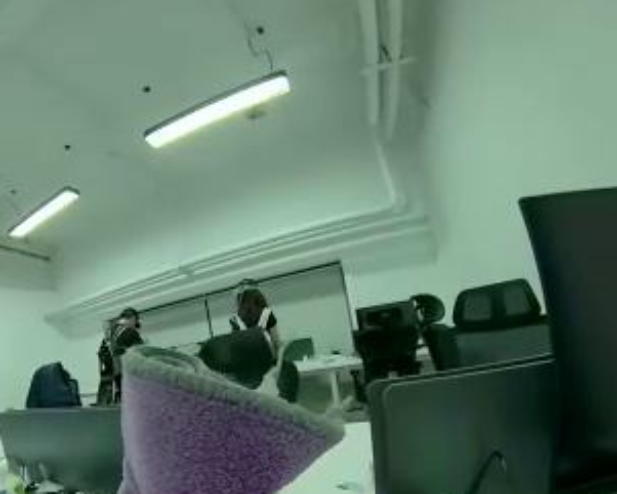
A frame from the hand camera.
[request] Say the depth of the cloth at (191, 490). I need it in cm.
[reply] 5.7 cm.
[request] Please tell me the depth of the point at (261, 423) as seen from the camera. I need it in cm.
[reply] 6.9 cm.
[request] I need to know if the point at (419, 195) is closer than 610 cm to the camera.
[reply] Yes.
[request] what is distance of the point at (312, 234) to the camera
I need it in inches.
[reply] 127.6 in.
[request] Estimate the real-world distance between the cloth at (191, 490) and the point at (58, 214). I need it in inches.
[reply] 186.1 in.
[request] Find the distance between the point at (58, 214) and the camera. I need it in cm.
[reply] 343.3 cm.
